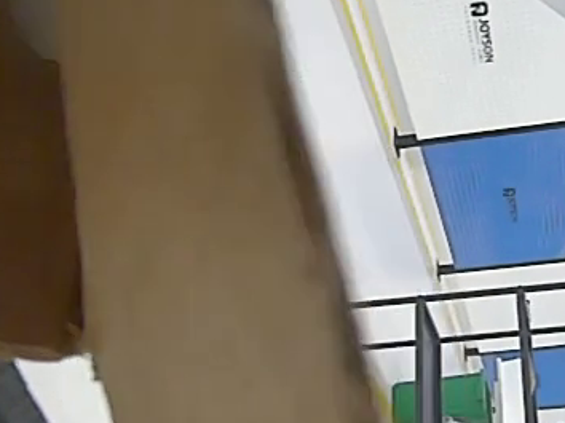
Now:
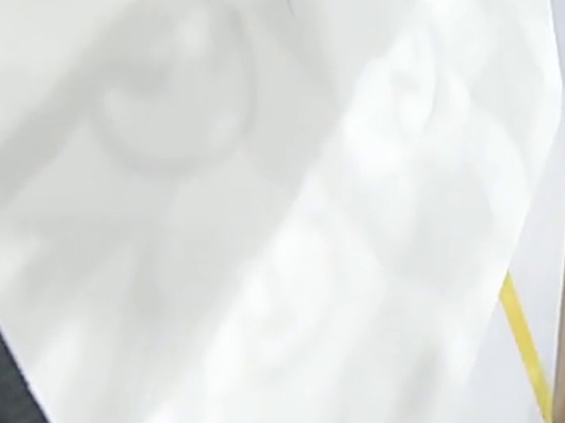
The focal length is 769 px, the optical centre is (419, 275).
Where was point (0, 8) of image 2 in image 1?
out of view
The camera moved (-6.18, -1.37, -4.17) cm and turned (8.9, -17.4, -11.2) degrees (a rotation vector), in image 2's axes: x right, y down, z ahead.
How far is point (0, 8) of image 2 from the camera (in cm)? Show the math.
Match in image 1: out of view, so can't triangulate
Estimated depth ≈ 19.0 cm
